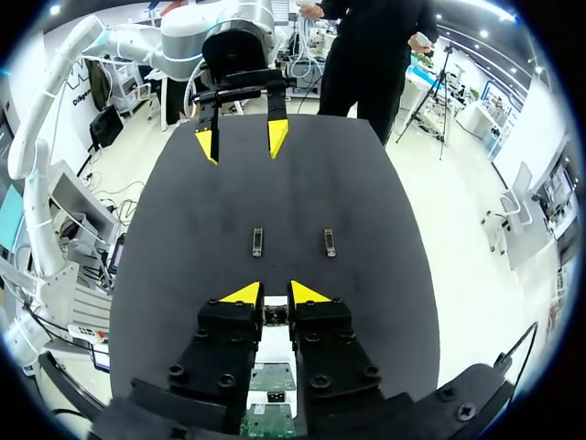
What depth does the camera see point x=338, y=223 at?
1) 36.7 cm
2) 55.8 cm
1
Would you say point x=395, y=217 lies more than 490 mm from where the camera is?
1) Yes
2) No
2
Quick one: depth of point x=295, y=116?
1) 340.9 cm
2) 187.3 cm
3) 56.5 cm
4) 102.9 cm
3
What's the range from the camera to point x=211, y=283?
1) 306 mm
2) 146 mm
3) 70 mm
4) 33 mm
1
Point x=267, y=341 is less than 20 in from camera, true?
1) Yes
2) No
1
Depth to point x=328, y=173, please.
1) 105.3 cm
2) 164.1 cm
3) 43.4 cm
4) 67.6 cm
3
